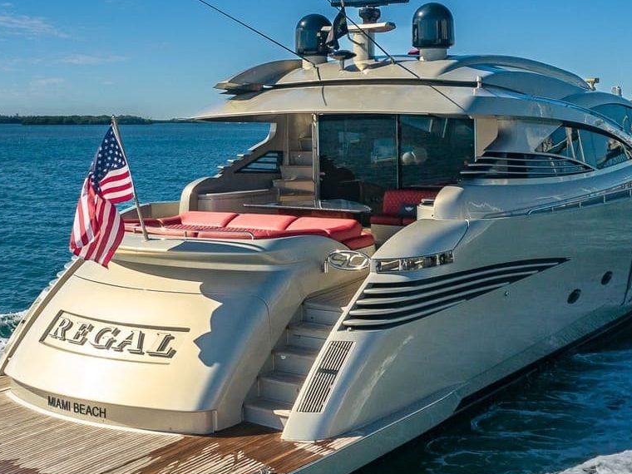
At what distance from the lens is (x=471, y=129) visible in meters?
9.73

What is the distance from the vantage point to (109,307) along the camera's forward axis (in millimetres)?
7571

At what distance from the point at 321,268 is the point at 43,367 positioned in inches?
100

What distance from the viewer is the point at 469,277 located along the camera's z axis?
26.4 feet

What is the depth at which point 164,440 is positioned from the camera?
265 inches

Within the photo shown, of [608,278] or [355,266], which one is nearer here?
[355,266]

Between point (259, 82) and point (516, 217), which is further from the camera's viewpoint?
point (259, 82)

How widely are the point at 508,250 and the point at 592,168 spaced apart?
107 inches

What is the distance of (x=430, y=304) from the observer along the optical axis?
7.60 m

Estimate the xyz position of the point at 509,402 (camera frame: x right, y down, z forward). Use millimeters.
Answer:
(2014, 1718, 9089)

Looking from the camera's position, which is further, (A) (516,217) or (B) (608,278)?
(B) (608,278)

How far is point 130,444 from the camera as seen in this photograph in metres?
6.67

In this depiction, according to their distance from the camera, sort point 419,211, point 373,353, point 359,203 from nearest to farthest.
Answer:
point 373,353
point 419,211
point 359,203

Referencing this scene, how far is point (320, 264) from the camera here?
7.87m

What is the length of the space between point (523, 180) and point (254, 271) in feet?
11.4

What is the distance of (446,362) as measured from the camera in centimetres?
791

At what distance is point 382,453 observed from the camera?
23.2ft

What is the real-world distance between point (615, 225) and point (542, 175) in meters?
1.39

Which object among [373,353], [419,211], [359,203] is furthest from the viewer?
[359,203]

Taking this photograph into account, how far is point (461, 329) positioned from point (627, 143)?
16.5ft

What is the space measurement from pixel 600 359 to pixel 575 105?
3.13 metres

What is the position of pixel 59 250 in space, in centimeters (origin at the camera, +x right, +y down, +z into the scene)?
(-619, 33, 2117)

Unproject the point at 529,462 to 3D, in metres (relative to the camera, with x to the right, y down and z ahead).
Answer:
(1.88, 1.99, 7.68)
